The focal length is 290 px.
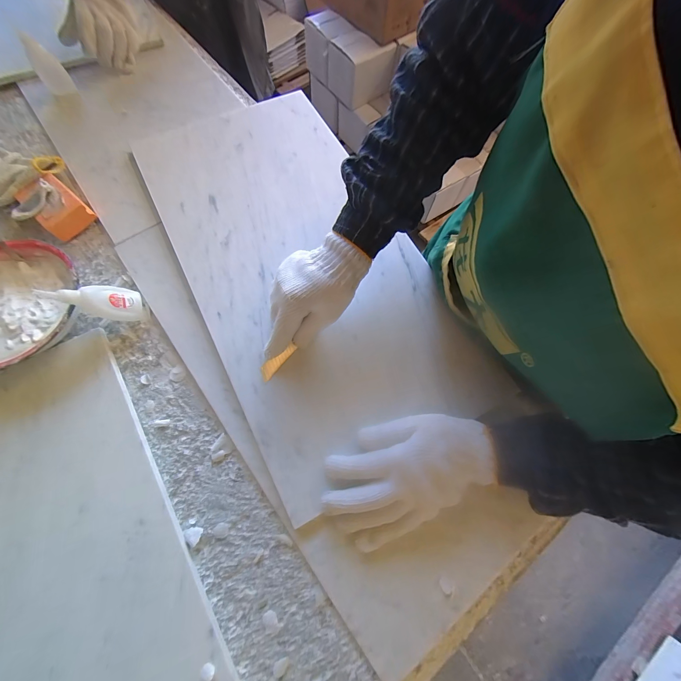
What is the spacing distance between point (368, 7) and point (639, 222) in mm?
1434

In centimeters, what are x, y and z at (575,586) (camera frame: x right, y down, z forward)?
(78.2, 81.9, 97.9)

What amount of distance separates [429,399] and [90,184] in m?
0.574

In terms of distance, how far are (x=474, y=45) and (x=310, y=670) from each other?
559 millimetres

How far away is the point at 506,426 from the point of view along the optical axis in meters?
0.296

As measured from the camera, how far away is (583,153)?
155 mm

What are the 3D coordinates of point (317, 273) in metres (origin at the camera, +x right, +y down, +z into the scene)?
(-0.025, -0.070, 0.307)

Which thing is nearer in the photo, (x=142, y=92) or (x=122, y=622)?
(x=122, y=622)

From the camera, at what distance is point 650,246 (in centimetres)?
14.8

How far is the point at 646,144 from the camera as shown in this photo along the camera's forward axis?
0.136 m

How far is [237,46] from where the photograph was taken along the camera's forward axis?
2.427 ft

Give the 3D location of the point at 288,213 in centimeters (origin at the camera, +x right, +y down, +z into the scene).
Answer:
(-7.7, -18.8, 43.6)

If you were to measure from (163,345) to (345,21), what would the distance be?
150.0cm

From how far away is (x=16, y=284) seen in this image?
0.368 meters

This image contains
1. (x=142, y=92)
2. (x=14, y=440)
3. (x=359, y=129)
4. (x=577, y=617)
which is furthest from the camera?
(x=359, y=129)

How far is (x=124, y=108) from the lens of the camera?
49.7cm

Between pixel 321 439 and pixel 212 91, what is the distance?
62.4cm

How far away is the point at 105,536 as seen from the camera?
30.2cm

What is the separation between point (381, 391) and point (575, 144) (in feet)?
0.897

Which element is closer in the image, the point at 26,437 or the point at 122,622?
the point at 122,622

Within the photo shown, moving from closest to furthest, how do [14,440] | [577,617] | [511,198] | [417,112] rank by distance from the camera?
[511,198] < [417,112] < [14,440] < [577,617]

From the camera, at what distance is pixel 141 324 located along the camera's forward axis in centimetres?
38.7

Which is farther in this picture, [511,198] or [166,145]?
[166,145]
